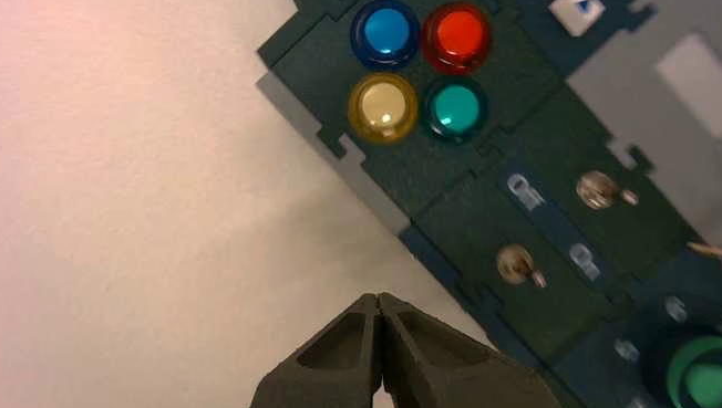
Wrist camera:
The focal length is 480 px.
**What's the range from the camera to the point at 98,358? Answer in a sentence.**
The depth is 26.6 cm.

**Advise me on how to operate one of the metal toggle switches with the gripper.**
Close the gripper and nudge the lever gently sideways along its direction of travel, without forcing it.

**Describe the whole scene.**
A dark panel made of interlocking pieces lies diagonally on a pale surface. It carries a cluster of blue, red, yellow and green round buttons, two metal toggle switches and a larger green round part at the lower right edge. The dark tips of a gripper reach in from the bottom, and the left side of the surface is empty.

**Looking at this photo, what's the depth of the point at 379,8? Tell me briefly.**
Around 21.8 cm.

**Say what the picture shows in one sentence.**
A dark gripper is poised over a pale surface beside a panel of colourful buttons and metal toggle switches.

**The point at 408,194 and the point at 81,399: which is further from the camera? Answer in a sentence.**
The farther one is the point at 81,399.

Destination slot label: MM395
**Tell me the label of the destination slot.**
MM395

